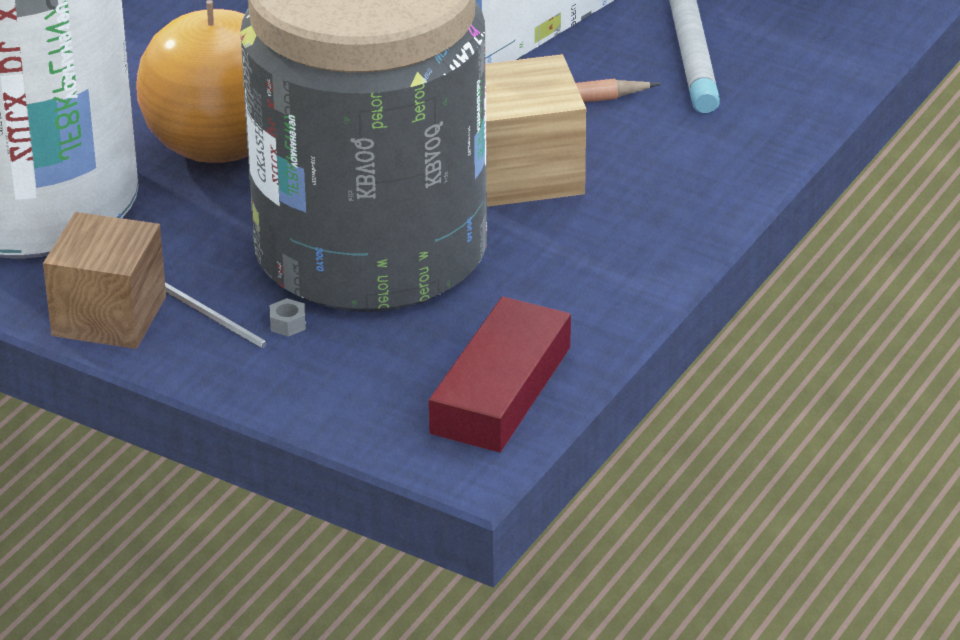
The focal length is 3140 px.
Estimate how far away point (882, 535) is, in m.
2.197
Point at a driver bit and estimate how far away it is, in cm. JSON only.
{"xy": [215, 316], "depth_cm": 116.5}
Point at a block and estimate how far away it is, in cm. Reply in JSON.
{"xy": [105, 280], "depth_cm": 113.8}
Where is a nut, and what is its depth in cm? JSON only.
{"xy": [287, 317], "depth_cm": 115.8}
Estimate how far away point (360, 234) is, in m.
1.142
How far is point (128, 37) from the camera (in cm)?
132.6
